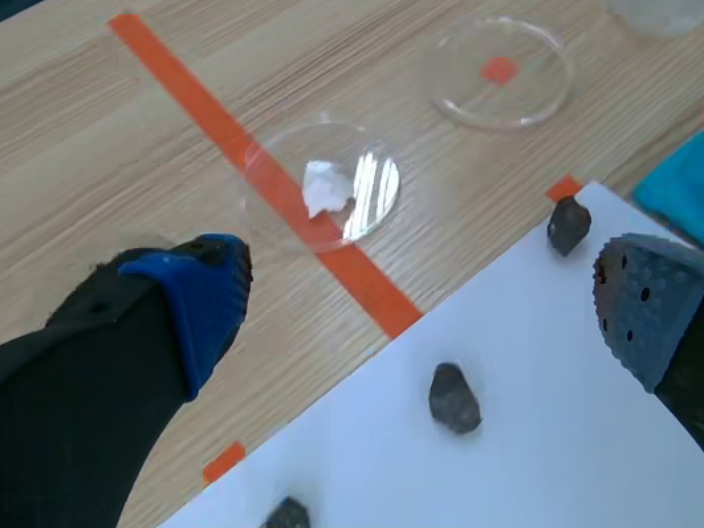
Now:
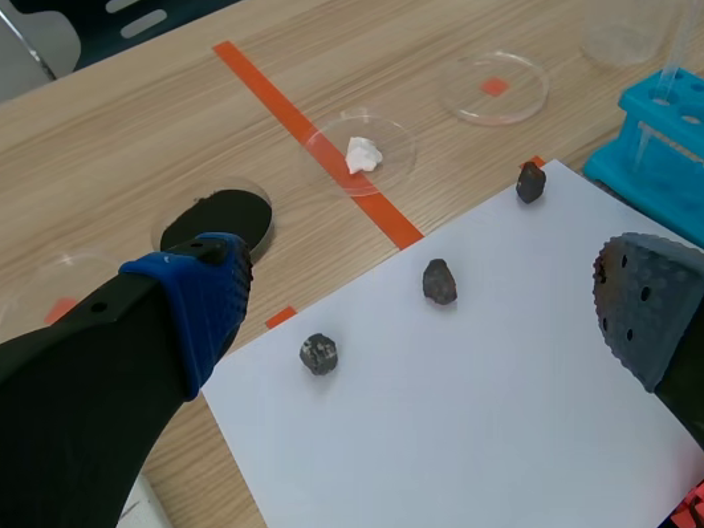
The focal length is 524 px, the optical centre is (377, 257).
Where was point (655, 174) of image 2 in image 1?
out of view
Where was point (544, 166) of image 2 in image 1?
[580, 193]
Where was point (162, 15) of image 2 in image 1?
out of view
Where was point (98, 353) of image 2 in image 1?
on the gripper
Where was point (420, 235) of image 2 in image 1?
[418, 312]
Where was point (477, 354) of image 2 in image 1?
[518, 514]
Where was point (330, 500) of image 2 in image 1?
out of view
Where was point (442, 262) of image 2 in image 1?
[455, 370]
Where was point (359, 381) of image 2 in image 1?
out of view
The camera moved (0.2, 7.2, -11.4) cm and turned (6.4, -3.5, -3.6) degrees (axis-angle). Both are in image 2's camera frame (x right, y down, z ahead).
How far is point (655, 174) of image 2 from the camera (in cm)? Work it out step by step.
Match in image 1: out of view, so can't triangulate
Estimated depth ≈ 35.5 cm
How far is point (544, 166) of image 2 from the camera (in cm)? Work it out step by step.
Match in image 1: (580, 193)
Lens distortion: small
With the camera's turn undone = (580, 193) rotated by (-6.4, 3.5, 3.6) degrees = (618, 265)
Parallax in y = 265 − 166 = 99 px
Pixels from centre = 265 − 257 = 8 px
Depth = (focal length × move down − pixels from centre × move ahead) / parallax = (524 × 7.2 − 8 × (-11.4)) / 99 = (3772.8 − (-91.2)) / 99 = 3864 / 99 = 39.0 cm
